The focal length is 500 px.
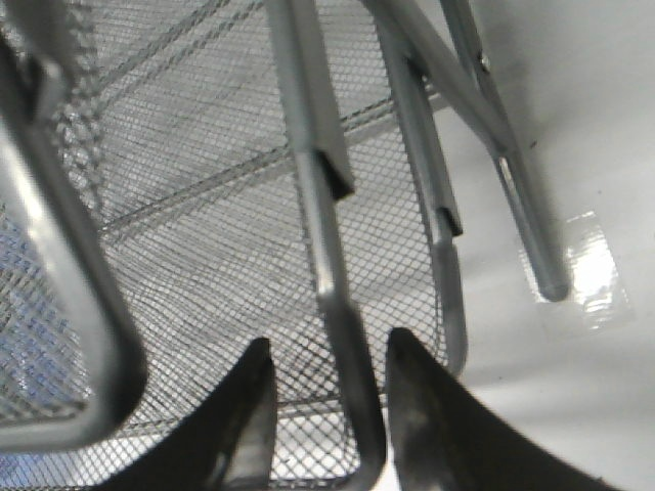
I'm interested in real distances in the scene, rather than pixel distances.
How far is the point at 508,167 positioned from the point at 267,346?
125mm

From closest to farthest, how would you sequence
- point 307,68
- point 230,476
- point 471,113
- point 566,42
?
1. point 230,476
2. point 307,68
3. point 471,113
4. point 566,42

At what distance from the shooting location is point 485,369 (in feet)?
0.656

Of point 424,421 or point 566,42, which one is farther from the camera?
point 566,42

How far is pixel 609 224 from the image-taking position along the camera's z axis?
0.595ft

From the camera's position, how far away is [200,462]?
0.067 m

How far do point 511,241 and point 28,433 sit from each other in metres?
0.171

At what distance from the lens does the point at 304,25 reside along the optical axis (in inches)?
3.91

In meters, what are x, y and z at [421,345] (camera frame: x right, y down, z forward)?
(0.020, 0.023, 0.104)

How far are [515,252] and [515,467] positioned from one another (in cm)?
14.5

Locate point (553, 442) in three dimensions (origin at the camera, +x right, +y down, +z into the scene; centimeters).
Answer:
(8.3, 7.6, 18.5)

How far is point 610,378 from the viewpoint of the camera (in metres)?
0.177

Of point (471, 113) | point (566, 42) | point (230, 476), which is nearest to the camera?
point (230, 476)

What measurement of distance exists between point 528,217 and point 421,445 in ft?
0.423

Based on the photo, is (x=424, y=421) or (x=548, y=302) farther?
(x=548, y=302)

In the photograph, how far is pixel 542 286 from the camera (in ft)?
0.608

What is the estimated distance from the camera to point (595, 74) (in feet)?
0.617

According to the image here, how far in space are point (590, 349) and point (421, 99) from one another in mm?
109

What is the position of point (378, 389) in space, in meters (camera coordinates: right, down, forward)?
(0.010, 0.029, 0.093)

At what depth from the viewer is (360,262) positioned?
22.9 cm

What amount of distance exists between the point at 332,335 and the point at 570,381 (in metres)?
0.134

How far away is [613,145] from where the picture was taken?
183 millimetres

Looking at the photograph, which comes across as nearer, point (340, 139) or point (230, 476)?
point (230, 476)
